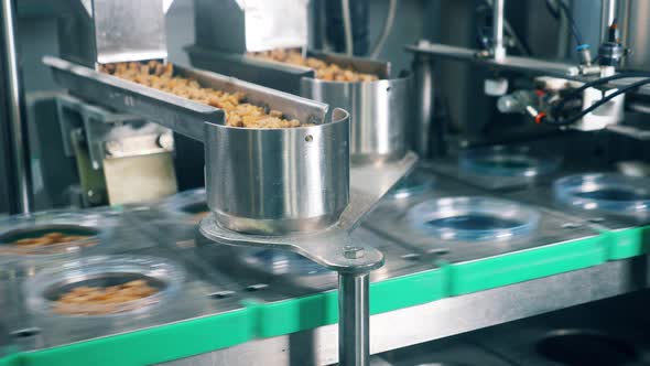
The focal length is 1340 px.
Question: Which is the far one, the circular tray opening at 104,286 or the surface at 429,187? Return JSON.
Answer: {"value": "surface at 429,187"}

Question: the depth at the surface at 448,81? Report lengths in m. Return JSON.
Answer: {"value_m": 1.97}

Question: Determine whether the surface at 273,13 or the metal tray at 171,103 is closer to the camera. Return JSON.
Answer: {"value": "metal tray at 171,103"}

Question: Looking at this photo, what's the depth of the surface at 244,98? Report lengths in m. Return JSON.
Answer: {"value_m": 1.45}

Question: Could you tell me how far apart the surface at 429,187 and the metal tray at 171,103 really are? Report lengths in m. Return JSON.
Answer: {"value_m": 0.37}

